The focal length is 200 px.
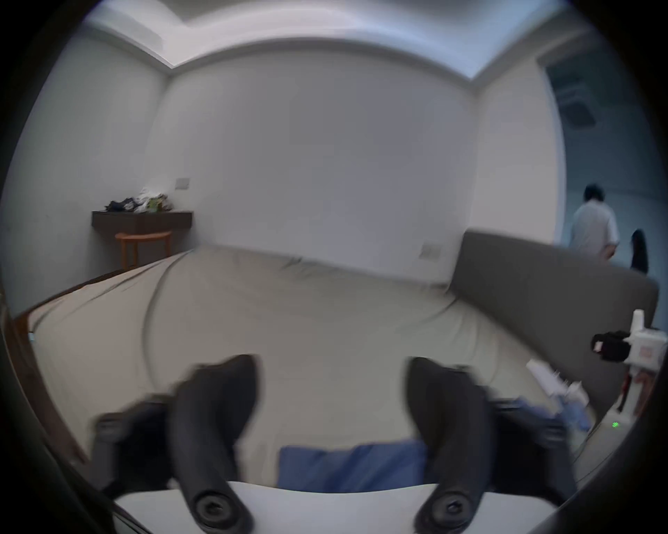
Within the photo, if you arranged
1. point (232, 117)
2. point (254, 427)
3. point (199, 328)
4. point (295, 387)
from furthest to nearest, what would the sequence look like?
point (232, 117) → point (199, 328) → point (295, 387) → point (254, 427)

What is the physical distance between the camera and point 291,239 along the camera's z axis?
1426 mm

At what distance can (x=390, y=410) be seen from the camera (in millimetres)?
363

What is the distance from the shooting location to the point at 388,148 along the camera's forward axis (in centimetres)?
126.5

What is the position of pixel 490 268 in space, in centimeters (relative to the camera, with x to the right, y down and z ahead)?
(98.8, 0.3, 99.9)

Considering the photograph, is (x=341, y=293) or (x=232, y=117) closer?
(x=341, y=293)

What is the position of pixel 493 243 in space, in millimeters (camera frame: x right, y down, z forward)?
(1025, -161, 1002)

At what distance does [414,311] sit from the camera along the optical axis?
3.304 feet

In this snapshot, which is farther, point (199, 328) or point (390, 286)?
point (390, 286)

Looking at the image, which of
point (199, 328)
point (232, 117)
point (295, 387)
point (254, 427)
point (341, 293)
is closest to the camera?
point (254, 427)

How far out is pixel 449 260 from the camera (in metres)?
1.43

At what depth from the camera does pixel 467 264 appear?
126.1cm

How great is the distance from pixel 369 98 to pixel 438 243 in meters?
1.28

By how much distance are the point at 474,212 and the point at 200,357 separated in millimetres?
1854

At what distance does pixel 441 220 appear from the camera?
137.2cm

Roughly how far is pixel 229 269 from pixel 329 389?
0.91m

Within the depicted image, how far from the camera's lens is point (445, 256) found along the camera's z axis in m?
1.43

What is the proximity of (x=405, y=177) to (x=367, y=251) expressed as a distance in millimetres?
635

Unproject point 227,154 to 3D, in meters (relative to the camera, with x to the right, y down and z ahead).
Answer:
(-0.864, -0.914, 1.276)

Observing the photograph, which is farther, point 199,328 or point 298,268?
point 298,268

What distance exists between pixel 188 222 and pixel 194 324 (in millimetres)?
1311

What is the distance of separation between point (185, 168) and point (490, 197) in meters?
2.52

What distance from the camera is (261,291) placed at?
0.86m
